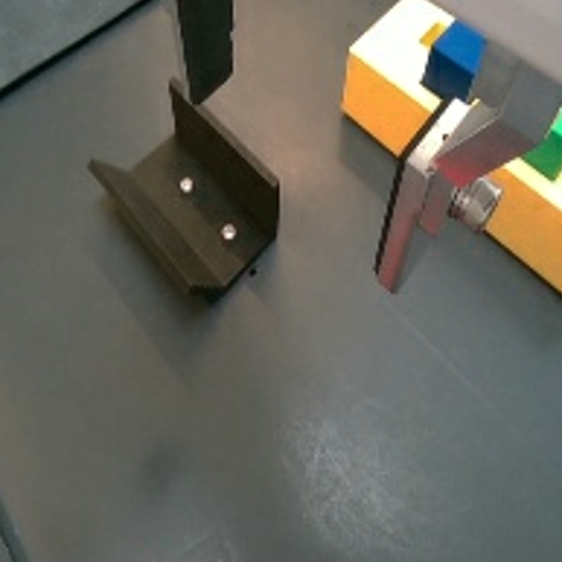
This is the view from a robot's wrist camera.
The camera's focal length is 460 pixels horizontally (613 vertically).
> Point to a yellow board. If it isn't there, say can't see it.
385,88
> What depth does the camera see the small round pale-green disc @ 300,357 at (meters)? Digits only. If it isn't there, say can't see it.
can't see it
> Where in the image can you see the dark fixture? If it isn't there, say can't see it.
190,199
